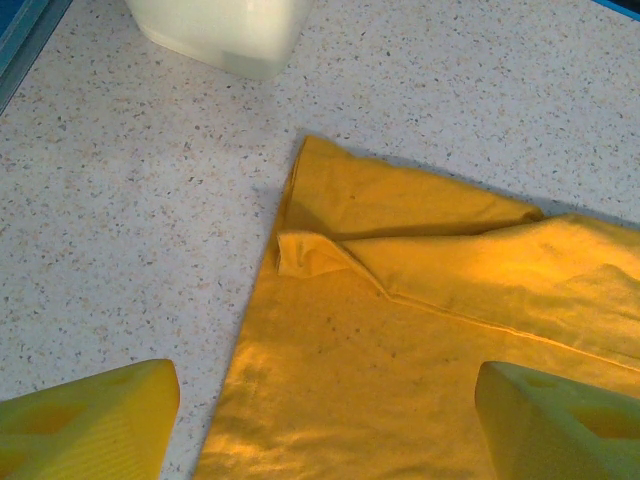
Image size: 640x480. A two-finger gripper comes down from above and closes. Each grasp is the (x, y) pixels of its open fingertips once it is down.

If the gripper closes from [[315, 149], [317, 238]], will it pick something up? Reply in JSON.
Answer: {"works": false, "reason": "finger_hits_object"}

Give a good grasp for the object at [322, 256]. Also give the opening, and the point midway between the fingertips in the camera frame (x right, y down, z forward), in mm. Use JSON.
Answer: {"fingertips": [[332, 281], [340, 230]], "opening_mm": 35, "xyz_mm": [11, 11, 262]}

